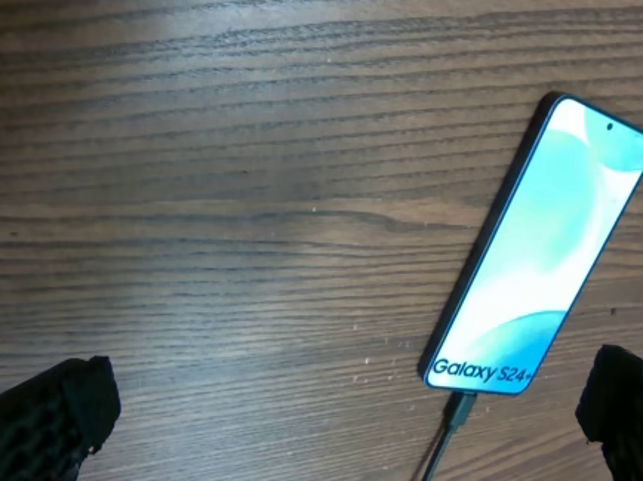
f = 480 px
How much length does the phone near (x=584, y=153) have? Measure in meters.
Tip to tip, the phone near (x=584, y=153) measures about 0.156 meters.

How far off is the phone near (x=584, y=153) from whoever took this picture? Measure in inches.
From the viewpoint of this photo, the phone near (x=584, y=153) is 8.9 inches away.

